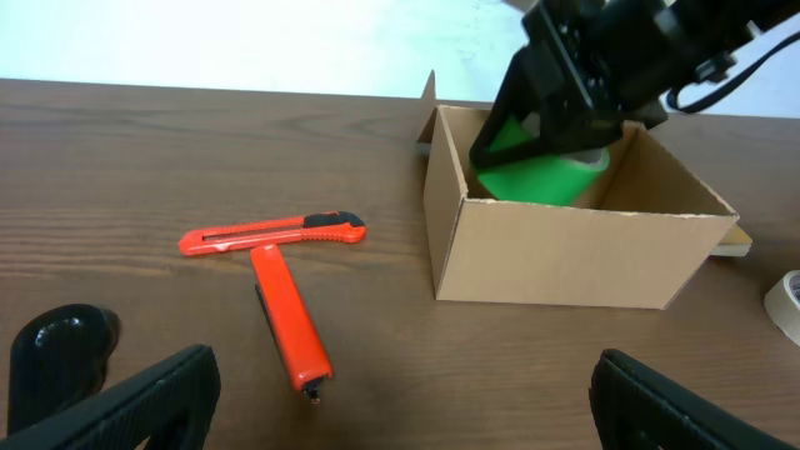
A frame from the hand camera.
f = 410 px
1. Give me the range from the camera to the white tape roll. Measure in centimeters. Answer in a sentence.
The camera depth at the white tape roll is 32.2 cm.
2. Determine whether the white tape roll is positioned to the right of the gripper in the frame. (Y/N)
Y
